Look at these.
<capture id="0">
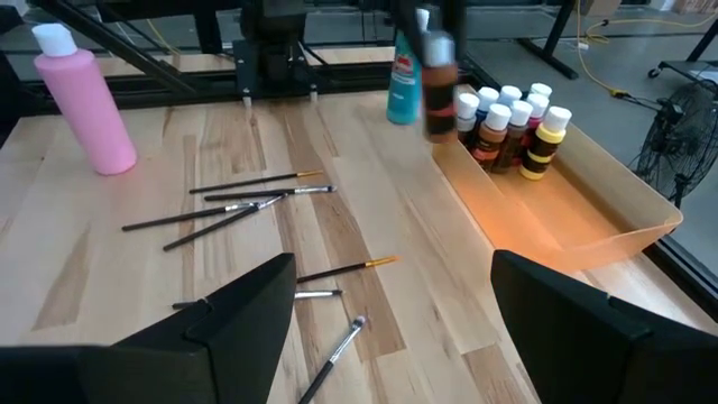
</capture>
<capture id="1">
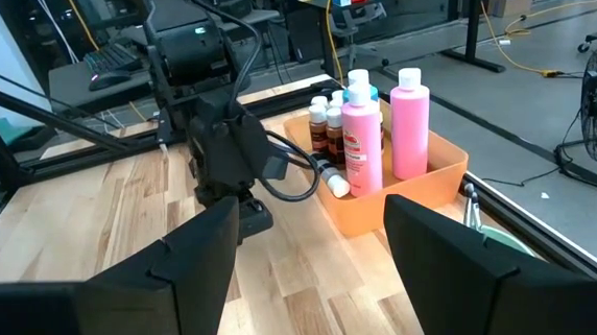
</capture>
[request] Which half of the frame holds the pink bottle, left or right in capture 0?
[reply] left
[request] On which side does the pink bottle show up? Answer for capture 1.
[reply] right
